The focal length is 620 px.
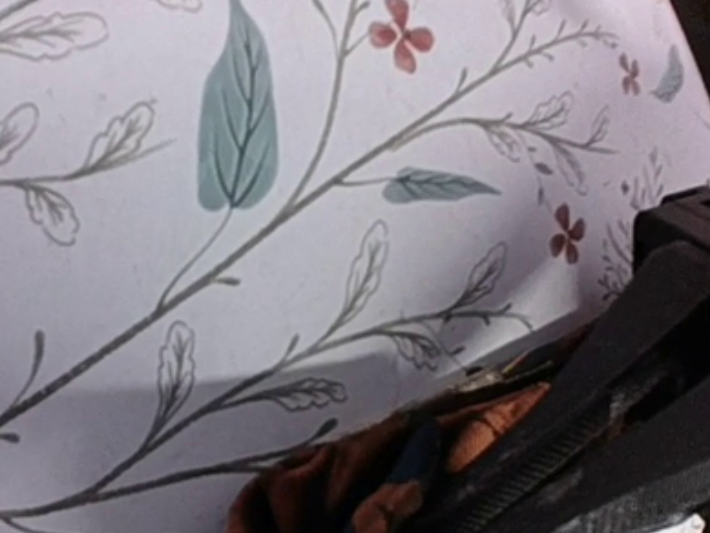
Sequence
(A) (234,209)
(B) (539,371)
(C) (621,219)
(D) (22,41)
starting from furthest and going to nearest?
(C) (621,219), (B) (539,371), (A) (234,209), (D) (22,41)

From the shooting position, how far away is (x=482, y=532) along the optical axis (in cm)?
8.7

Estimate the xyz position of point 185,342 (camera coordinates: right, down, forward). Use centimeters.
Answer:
(-2.4, 1.1, 8.6)

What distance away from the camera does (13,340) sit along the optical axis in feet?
0.233

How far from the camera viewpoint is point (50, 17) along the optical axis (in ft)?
0.234

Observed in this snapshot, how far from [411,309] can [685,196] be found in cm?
7.1

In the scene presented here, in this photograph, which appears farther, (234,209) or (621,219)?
(621,219)

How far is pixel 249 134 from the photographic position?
0.090m

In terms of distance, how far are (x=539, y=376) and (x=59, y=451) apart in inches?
3.70

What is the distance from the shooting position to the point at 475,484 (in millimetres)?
97

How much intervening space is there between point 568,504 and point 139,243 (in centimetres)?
7.1

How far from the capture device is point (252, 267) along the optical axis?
0.092 meters

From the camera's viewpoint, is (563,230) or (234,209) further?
(563,230)

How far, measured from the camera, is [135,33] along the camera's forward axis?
0.257 ft

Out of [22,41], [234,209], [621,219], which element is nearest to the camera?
[22,41]

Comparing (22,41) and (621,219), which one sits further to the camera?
(621,219)

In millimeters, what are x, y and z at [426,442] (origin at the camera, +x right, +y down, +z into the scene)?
(11, 28, 96)

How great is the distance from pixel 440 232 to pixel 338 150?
0.027m

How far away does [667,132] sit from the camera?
6.69 inches

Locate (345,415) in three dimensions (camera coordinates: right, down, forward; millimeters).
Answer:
(-2, 25, 104)

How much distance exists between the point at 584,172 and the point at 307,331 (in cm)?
8.4

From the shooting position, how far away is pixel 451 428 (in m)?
0.108
